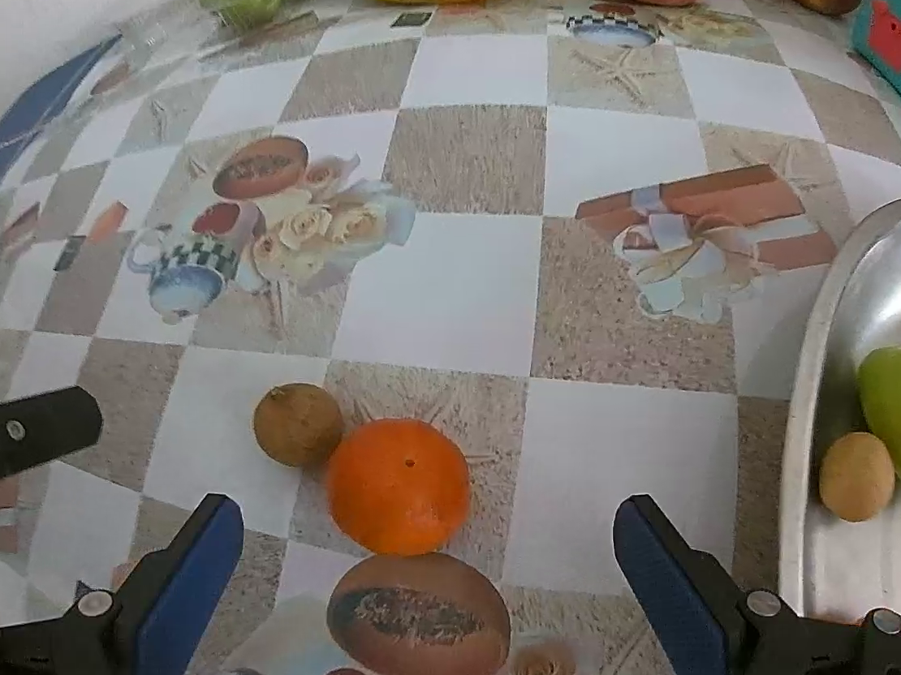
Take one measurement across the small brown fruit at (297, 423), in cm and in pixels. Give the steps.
Physical size ≈ 2.6 cm
Edges: (273, 460), (322, 388)
Apparent size = √((322 - 273)² + (460 - 388)²) = 87 px
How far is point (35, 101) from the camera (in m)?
0.413
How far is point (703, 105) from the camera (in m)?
0.174
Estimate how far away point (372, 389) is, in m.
0.159
